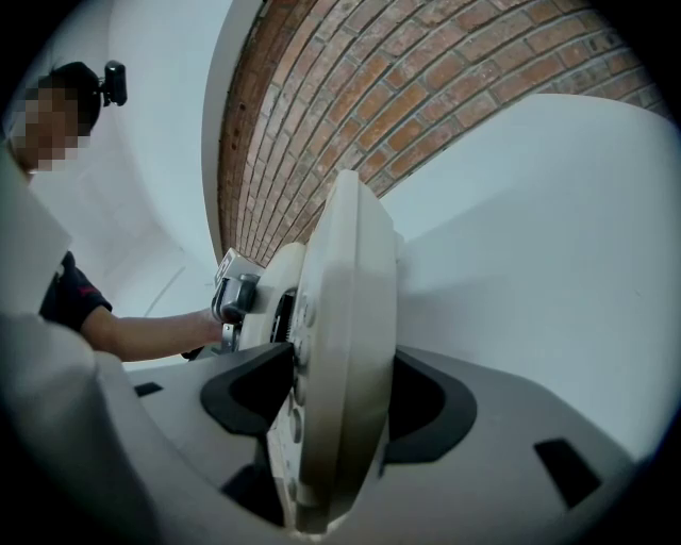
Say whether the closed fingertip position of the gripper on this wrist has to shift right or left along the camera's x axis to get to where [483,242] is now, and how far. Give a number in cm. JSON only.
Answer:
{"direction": "right", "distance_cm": 19.1}

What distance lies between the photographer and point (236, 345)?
0.172 meters

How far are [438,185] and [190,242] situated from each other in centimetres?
215.8

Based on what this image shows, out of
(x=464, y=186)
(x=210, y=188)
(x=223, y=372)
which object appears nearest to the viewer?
(x=223, y=372)

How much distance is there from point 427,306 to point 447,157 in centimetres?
35.5

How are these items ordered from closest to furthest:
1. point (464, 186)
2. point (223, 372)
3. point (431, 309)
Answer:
point (223, 372), point (431, 309), point (464, 186)

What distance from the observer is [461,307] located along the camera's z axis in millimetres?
162

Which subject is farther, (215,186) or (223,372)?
(215,186)

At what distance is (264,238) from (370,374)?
1109mm

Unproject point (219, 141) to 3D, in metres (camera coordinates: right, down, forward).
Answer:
(-0.535, -0.565, 0.504)

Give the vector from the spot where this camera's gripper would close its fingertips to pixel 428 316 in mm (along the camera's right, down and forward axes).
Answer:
(127, 14, 91)

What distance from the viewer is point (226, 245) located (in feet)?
4.647

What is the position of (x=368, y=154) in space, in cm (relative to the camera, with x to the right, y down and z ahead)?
(8.5, -33.3, 41.5)

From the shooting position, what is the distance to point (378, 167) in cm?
43.3

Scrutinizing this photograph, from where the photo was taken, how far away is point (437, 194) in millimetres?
274

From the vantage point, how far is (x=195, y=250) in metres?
1.566

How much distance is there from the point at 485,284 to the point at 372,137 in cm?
45.0

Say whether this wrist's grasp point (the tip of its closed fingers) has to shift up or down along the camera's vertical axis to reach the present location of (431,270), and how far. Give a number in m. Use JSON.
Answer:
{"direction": "up", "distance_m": 0.048}

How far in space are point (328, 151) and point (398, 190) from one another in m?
0.256

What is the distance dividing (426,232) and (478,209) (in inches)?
3.78

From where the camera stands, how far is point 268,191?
0.680 metres

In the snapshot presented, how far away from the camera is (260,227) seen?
0.933 meters

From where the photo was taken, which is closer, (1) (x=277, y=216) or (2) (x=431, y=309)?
(2) (x=431, y=309)

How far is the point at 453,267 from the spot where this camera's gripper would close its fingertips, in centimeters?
19.1

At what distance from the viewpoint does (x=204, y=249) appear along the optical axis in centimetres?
135.1

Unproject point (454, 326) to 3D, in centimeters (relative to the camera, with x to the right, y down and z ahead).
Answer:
(13.5, 6.9, 15.9)

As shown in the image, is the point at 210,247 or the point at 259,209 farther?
the point at 210,247
